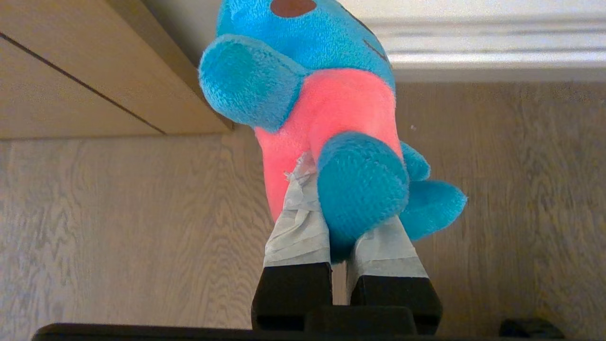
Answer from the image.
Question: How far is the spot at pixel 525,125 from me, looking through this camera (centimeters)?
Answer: The spot at pixel 525,125 sits about 64.6 cm away.

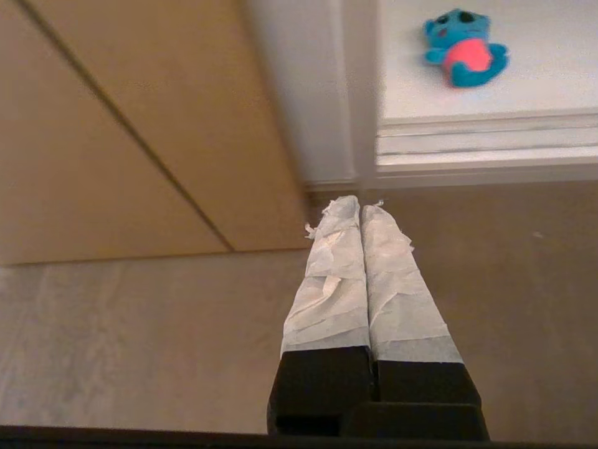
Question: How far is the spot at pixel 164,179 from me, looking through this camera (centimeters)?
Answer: The spot at pixel 164,179 sits about 52.3 cm away.

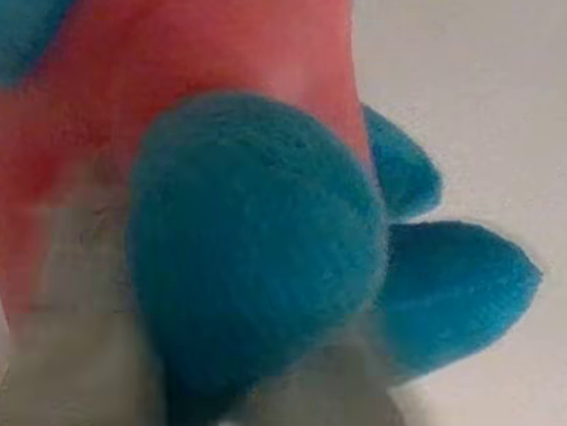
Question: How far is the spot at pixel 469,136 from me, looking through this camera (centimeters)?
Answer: The spot at pixel 469,136 sits about 27.9 cm away.

